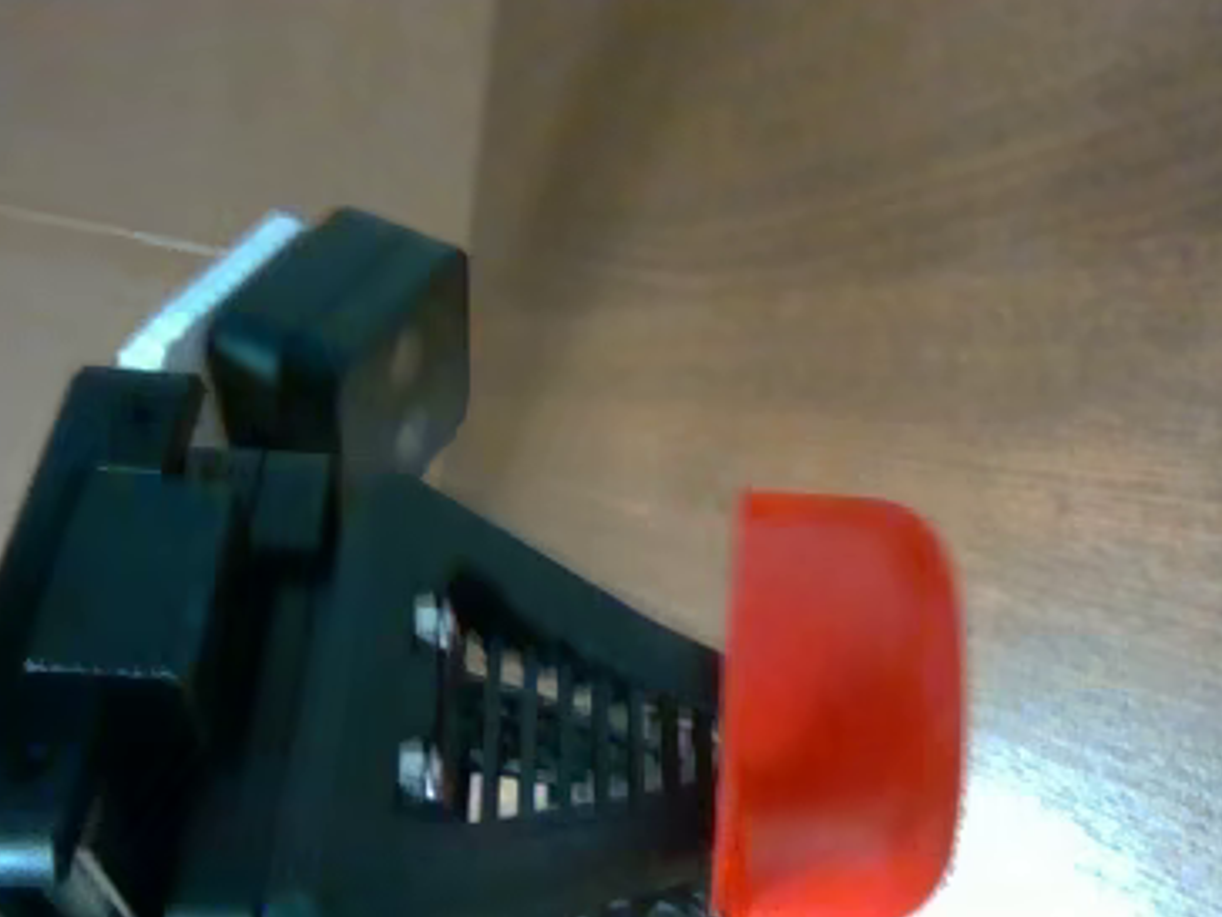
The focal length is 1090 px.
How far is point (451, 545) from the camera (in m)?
0.141
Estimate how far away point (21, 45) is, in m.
0.658
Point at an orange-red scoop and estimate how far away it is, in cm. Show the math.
Location: (837, 814)
Opposite edges: (721, 711), (963, 721)
Apparent size = √((963 - 721)² + (721 - 711)²) = 242 px
Real size ≈ 2.1 cm
Depth = focal length · real size / apparent size = 1090 · 2.1 / 242 = 9.5 cm
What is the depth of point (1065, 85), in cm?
29.8
